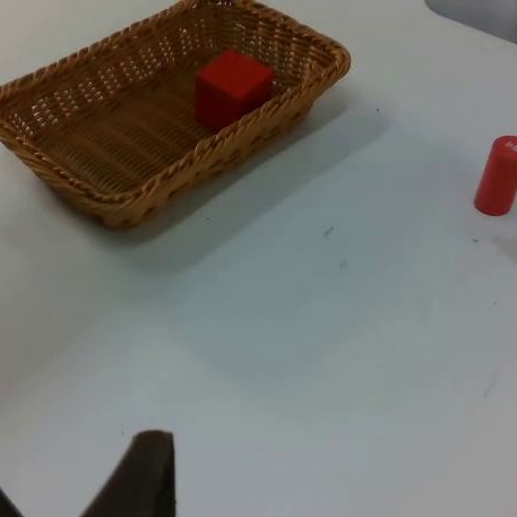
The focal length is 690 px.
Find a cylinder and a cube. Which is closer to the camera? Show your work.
Cylinder: pixel (503, 174), depth ≈ 53.1 cm
Cube: pixel (232, 86), depth ≈ 58.5 cm
Depths: 53.1 < 58.5
Closer: cylinder
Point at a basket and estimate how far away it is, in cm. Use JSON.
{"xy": [46, 158], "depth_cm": 53.4}
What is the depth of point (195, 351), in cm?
48.5
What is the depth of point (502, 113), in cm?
65.3
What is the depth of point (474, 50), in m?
0.728
